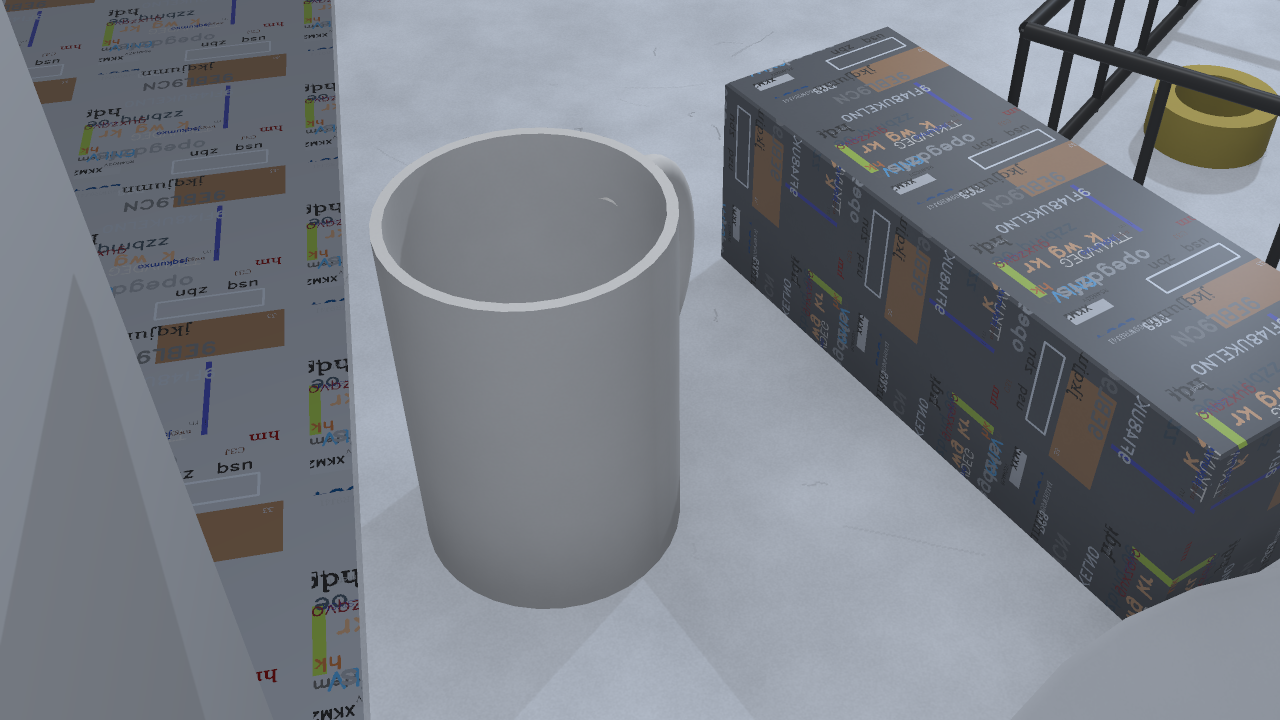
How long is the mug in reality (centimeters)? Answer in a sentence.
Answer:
Based on the photo, the length of the mug is estimated at 13.2 cm.
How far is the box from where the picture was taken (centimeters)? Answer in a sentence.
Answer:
Seen from the camera, the box lies at a depth of 35.3 cm.
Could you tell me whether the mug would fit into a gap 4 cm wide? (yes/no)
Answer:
no
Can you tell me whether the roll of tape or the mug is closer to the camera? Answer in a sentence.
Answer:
Of the roll of tape and the mug, the shallower in depth is the mug.
